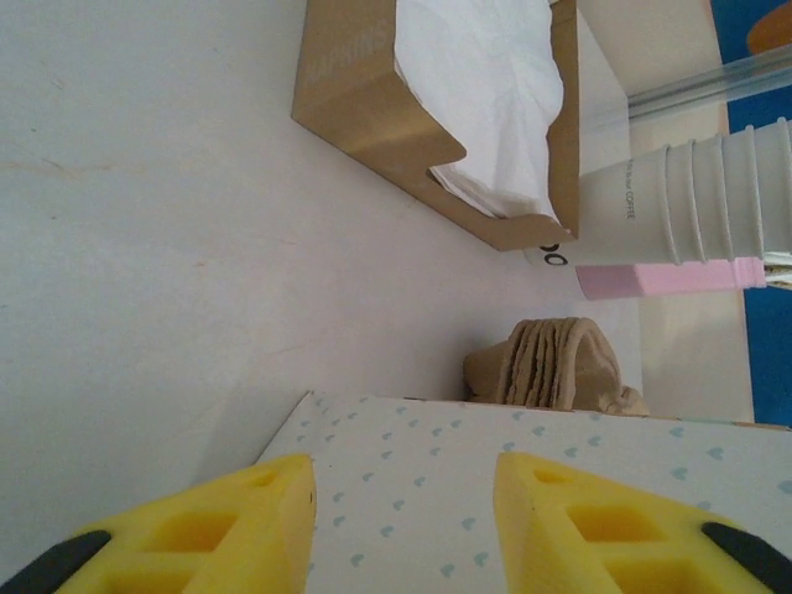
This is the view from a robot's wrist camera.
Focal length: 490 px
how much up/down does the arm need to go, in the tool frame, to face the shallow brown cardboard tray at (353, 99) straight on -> Up 5.9 cm
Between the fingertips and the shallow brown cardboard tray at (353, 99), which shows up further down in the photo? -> The fingertips
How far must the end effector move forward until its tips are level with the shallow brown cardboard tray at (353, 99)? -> Roughly 14.3 cm
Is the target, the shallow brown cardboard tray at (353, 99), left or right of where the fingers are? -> Left
